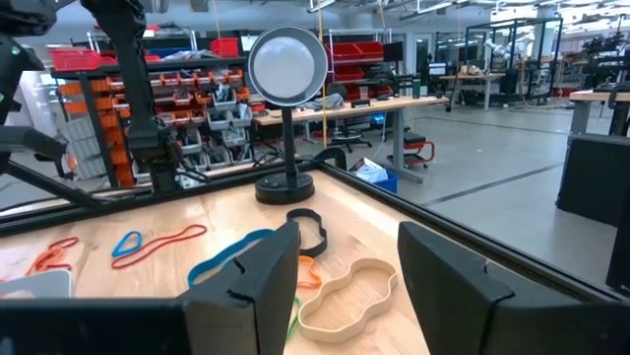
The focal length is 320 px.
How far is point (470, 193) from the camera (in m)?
2.52
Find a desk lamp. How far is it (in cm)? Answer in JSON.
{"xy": [287, 64], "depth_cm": 49.1}
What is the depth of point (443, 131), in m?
4.64
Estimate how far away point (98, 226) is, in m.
0.60
